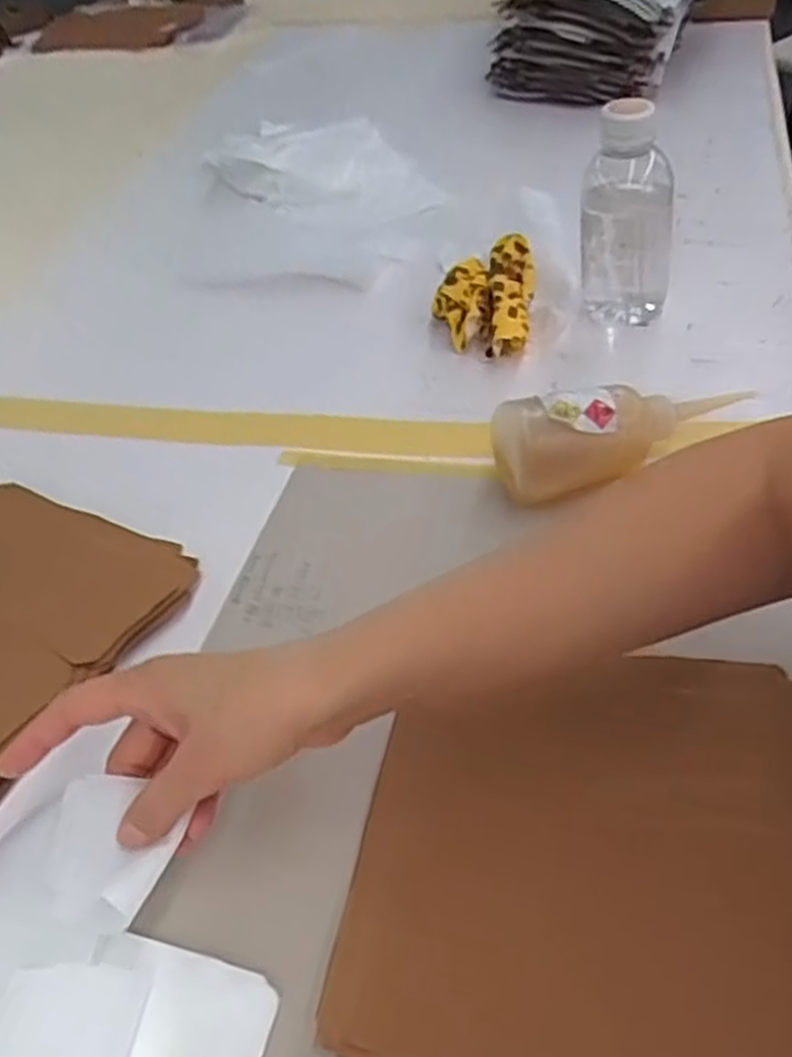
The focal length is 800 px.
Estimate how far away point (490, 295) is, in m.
0.636
